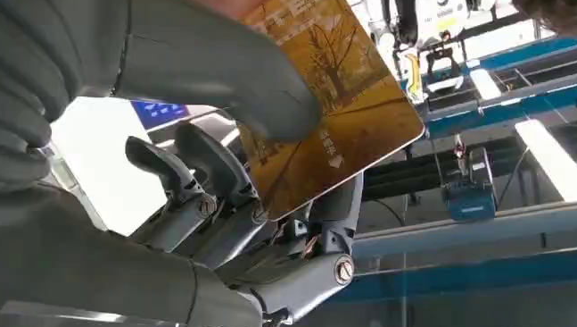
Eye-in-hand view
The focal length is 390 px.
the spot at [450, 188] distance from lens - 88.3 inches.
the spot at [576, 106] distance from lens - 152.5 inches.
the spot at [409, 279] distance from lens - 89.8 inches.
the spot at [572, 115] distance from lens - 154.2 inches.
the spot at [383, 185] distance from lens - 149.7 inches.
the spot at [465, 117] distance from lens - 161.6 inches.
